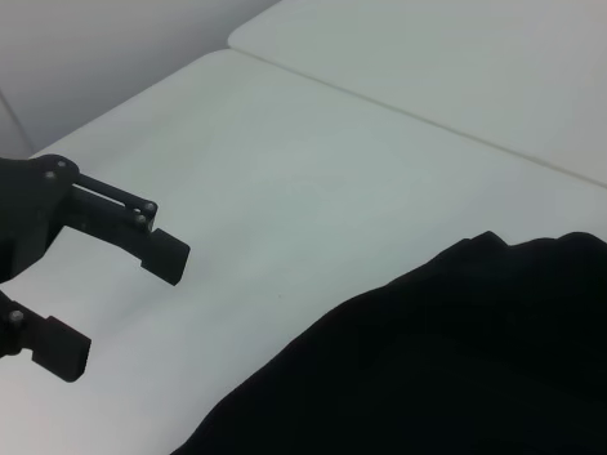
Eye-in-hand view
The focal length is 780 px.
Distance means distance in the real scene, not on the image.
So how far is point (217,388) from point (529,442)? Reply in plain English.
A string stretched from point (217,388) to point (529,442) would measure 16.9 centimeters.
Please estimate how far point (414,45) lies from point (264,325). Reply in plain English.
The distance separating point (414,45) and point (264,325) is roughly 32.3 centimeters.
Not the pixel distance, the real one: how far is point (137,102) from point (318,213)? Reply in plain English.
A string stretched from point (137,102) to point (318,213) would measure 30.5 centimeters.
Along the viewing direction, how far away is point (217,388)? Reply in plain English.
By my estimate, point (217,388) is 43.4 centimeters from the camera.
